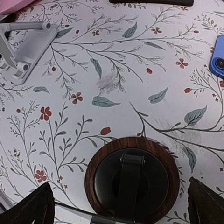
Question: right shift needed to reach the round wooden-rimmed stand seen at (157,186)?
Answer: yep

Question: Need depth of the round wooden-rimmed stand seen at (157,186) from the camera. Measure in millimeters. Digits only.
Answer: 129

